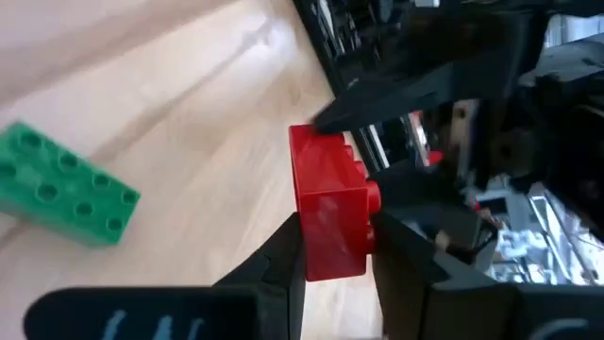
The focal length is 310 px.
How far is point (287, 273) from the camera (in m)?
0.064
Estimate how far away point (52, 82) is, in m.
0.160
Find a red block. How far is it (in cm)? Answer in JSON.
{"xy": [336, 195], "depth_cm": 8.7}
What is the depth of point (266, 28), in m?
0.389
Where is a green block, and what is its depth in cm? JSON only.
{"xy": [59, 192], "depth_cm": 13.6}
